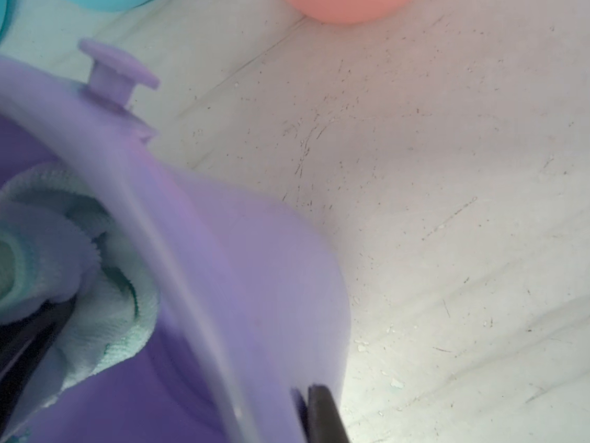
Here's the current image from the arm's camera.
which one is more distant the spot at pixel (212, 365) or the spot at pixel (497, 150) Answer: The spot at pixel (497, 150)
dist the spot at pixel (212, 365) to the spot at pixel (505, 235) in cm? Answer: 28.3 centimeters
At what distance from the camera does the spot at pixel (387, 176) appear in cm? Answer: 29.5 centimeters
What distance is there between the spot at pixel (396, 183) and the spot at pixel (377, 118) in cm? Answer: 5.5 centimeters
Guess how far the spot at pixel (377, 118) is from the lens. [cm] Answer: 29.9 centimeters
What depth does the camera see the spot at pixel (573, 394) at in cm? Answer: 26.7 centimeters
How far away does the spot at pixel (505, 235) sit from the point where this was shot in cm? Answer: 28.0 centimeters
